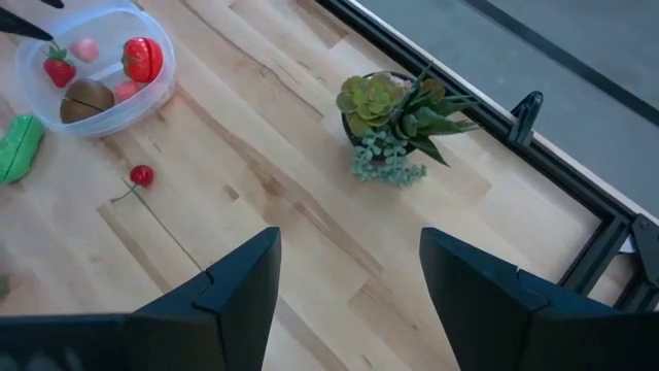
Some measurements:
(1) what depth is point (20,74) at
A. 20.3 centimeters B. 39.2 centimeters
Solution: B. 39.2 centimeters
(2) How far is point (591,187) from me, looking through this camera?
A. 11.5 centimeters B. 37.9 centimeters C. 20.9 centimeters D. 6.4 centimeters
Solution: B. 37.9 centimeters
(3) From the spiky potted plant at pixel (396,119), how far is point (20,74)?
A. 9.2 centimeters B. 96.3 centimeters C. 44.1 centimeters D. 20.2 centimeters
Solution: C. 44.1 centimeters
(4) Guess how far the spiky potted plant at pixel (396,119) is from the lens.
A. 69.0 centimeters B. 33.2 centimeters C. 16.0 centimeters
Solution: B. 33.2 centimeters
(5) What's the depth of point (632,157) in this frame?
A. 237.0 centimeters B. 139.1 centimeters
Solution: B. 139.1 centimeters
